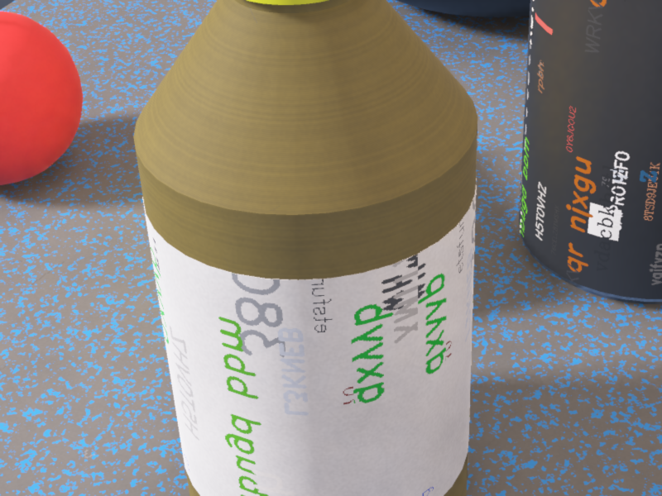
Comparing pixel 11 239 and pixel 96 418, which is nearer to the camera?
pixel 96 418

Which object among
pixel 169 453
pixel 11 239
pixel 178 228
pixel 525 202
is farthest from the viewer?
pixel 11 239

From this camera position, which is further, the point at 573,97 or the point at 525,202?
the point at 525,202

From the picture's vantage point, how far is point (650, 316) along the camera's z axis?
35.4cm

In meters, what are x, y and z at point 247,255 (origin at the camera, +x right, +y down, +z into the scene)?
(-0.015, 0.001, 0.228)

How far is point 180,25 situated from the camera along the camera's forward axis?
1.728ft

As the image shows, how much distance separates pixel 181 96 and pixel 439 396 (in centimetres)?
8.4

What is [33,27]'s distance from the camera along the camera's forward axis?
0.41m

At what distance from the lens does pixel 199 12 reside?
0.54m

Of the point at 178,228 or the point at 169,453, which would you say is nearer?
the point at 178,228

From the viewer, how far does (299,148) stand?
0.22 metres

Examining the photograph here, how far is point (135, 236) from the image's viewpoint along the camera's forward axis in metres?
0.40

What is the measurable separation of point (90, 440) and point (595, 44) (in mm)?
166

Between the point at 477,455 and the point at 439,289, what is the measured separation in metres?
0.08

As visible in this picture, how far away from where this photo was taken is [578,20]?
316 millimetres

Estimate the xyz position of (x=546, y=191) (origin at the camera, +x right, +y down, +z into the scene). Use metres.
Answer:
(0.062, -0.016, 0.354)

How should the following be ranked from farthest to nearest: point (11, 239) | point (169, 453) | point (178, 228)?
point (11, 239), point (169, 453), point (178, 228)

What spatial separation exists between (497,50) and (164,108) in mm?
280

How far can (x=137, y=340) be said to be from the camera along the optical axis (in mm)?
355

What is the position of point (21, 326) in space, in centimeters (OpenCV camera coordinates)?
(-9.1, 2.3, 36.3)

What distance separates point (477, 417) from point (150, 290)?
0.11m

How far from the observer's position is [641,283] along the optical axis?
34.9 cm
